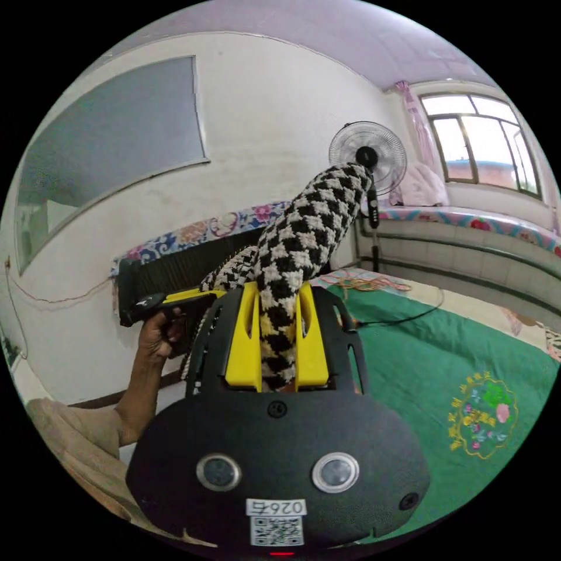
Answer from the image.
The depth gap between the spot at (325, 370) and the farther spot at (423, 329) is 0.426 metres.
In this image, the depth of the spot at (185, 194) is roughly 0.797 metres.
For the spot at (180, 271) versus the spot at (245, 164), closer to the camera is the spot at (180, 271).
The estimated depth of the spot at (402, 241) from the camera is 1.172 metres.
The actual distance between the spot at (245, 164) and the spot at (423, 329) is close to 1.359 metres.
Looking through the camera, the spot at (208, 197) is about 0.872 metres away.
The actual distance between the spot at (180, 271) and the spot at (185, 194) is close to 0.466 metres.
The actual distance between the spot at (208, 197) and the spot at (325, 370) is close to 1.090 metres.
